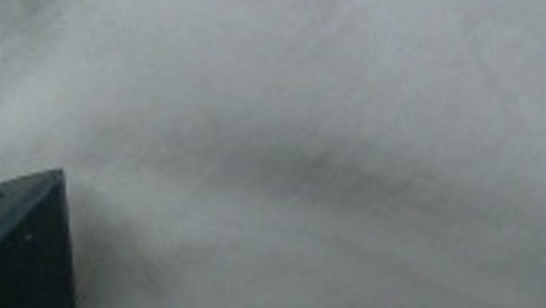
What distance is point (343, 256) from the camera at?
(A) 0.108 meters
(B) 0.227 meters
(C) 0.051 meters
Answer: (A)
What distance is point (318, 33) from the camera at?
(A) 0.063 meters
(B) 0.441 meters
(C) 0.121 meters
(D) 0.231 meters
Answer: (C)
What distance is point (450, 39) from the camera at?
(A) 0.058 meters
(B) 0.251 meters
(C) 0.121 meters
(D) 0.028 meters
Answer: (C)
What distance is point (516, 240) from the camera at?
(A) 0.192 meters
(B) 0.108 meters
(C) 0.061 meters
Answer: (B)
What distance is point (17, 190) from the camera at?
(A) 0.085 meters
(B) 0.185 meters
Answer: (A)
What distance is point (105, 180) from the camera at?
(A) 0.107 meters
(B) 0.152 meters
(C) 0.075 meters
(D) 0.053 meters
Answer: (A)
